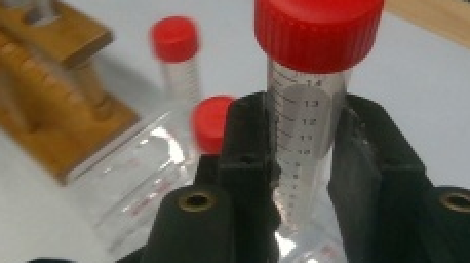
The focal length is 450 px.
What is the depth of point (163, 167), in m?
0.21
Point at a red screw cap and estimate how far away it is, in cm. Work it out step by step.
Position in the image: (212, 109)
Endpoints: (202, 150), (215, 96)
Apparent size = √((215 - 202)² + (150 - 96)²) = 56 px
Physical size ≈ 2.0 cm
Depth = focal length · physical size / apparent size = 450 · 2.0 / 56 = 16.1 cm
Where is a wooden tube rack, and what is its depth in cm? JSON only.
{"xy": [15, 62], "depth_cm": 34.8}
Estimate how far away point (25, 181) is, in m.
0.29
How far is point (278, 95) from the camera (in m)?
0.08
